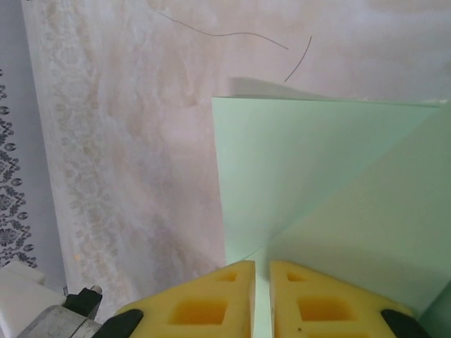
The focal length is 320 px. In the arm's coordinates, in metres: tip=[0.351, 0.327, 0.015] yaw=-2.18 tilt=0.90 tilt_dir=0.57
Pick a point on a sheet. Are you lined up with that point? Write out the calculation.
Sheet: at (327, 184)
Where the gripper would land if lowered straight down: (281, 267)
Gap right in the picture ≈ 0.019 m
Gap up in the picture ≈ 0.030 m
Picture right, in the arm's axes = (cos(yaw), sin(yaw)) = (cos(-2.18), sin(-2.18)) = (-0.572, -0.820)
Picture up, in the arm's axes = (-sin(yaw), cos(yaw)) = (0.820, -0.572)
Move = gap right × picture right + gap up × picture up = 0.019 × (-0.572, -0.820) + 0.030 × (0.820, -0.572) = (0.014, -0.033) m
Goal = tip + move = (0.351, 0.327) + (0.014, -0.033) = (0.365, 0.294) m
Distance to move = √(0.014² + (-0.033)²) = 0.036 m
Lined up (within 0.02 m)? 0.036 ≥ 0.02, so no
